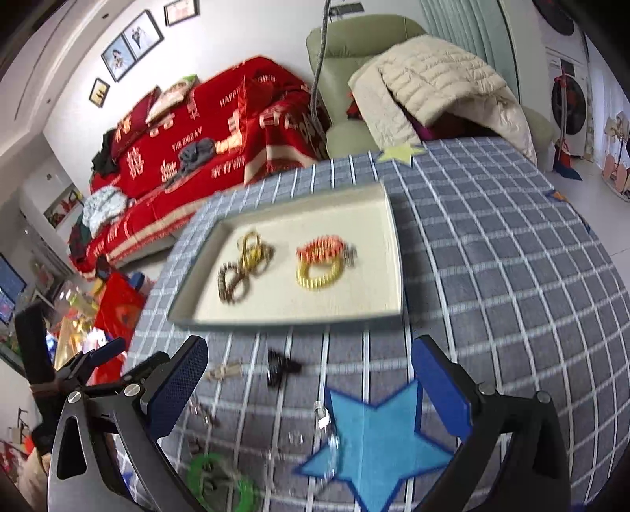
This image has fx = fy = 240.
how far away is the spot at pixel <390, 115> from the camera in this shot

Approx. 56.8 cm

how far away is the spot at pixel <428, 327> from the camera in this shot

Approx. 19.9 cm

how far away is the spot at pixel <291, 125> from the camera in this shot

Approx. 83.9 cm

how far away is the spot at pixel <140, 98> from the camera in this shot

Approx. 133.3 cm

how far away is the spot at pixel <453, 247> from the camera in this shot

Approx. 24.2 cm

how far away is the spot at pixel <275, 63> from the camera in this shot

Approx. 116.2 cm

